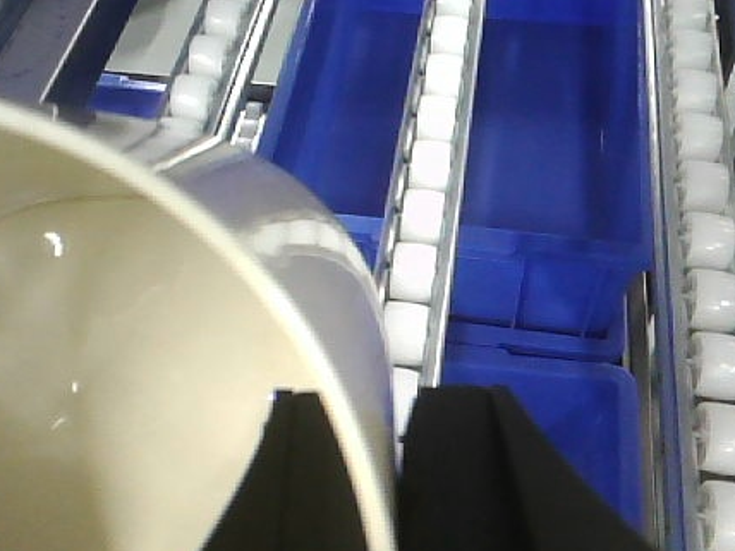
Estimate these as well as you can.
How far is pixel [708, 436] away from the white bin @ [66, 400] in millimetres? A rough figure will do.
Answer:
295
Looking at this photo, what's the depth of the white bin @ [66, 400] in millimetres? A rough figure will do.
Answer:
169
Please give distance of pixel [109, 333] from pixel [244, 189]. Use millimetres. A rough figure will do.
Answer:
75
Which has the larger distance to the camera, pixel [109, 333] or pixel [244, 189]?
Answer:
pixel [109, 333]
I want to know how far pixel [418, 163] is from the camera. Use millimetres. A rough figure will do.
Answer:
459
